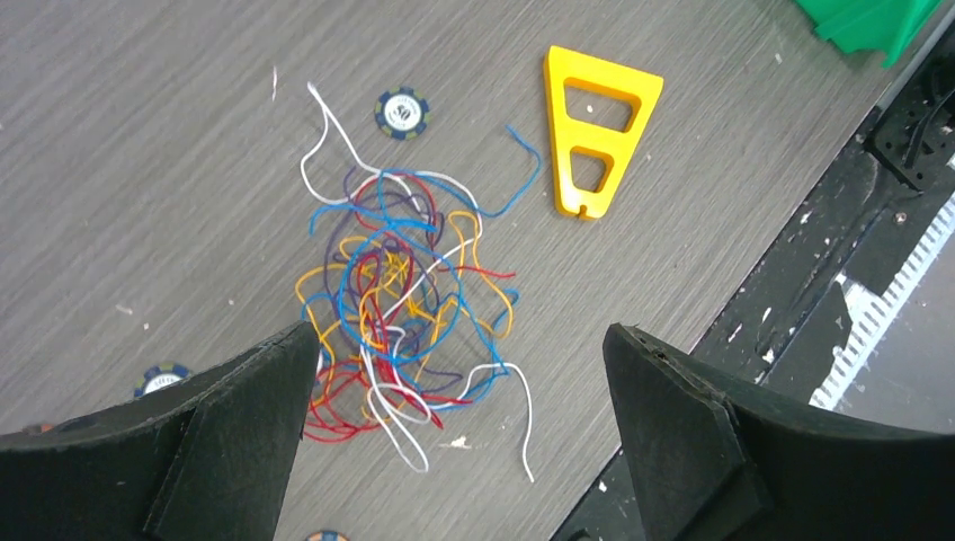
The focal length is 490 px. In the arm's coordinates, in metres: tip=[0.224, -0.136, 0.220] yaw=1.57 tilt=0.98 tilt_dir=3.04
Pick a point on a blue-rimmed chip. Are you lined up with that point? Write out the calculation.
Blue-rimmed chip: pixel (402, 112)
Where the gripper would land if it went straight down: (428, 325)
Offset right in the image ≈ -0.022 m
Offset up in the image ≈ 0.158 m
Image right, in the arm's axes = (cos(yaw), sin(yaw)) = (cos(1.57), sin(1.57)) = (0.001, 1.000)
Image up, in the arm's axes = (-sin(yaw), cos(yaw)) = (-1.000, 0.001)
Move = offset right · image right + offset up · image up = -0.022 · (0.001, 1.000) + 0.158 · (-1.000, 0.001) = (-0.158, -0.022) m
Target = tip + move = (0.224, -0.136) + (-0.158, -0.022) = (0.066, -0.158) m
Length of the move = √((-0.158)² + (-0.022)²) = 0.160 m
Lined up (within 0.02 m)? 0.160 ≥ 0.02, so no
